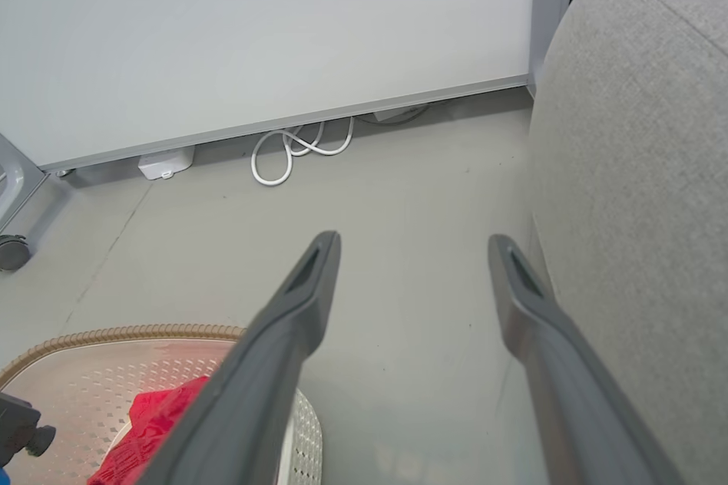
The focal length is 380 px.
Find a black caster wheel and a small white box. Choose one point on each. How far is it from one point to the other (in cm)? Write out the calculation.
Black caster wheel: at (5, 252), depth ≈ 60.6 cm
Small white box: at (165, 163), depth ≈ 71.2 cm
Difference across the image ≈ 27.3 cm
Depth difference = 71.2 − 60.6 = 10.6 cm
Distance = √(difference across the image² + depth difference²) = √(27.3² + 10.6²) = 29.3 cm
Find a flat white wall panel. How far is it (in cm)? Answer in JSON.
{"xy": [236, 44], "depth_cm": 54.7}
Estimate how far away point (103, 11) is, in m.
0.50
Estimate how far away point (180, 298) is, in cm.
53.4
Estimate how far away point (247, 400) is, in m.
0.06
